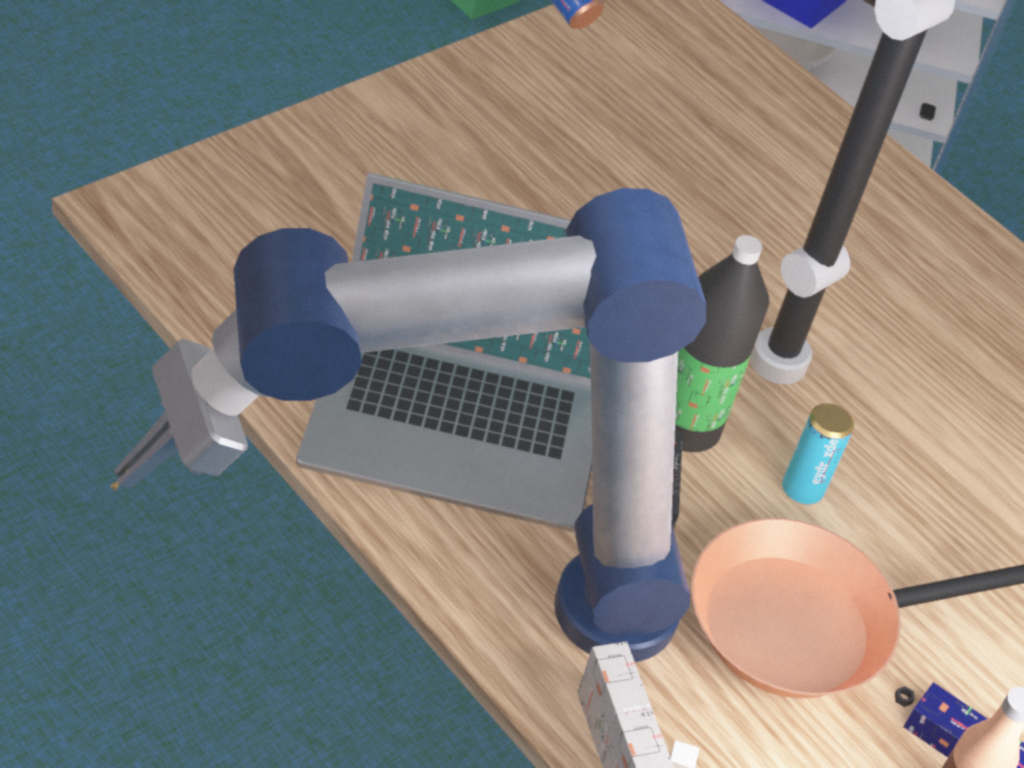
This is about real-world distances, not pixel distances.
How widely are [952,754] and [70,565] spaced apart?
60.33 inches

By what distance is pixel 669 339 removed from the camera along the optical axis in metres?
1.628

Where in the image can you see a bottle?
(720,345)

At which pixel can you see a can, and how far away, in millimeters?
(817, 453), 2133 millimeters

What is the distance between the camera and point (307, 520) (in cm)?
300.9

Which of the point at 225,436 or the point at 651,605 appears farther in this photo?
the point at 651,605

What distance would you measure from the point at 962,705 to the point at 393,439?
0.712 meters

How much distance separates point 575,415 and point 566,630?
316mm

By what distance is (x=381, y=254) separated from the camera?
2.216 m

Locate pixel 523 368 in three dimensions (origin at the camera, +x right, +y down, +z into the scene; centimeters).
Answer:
(1.4, -1.9, 226.7)

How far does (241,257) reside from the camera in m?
1.658

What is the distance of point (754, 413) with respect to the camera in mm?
2294

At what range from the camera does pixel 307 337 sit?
1594mm

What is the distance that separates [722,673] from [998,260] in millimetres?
854

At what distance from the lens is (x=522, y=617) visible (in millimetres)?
2034

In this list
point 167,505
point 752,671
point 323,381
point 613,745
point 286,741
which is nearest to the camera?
point 323,381

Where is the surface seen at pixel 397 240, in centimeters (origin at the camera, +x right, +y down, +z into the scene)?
(-13.8, -17.3, 220.4)

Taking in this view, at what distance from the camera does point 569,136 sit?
2.598 m

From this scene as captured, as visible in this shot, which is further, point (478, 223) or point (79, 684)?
point (79, 684)
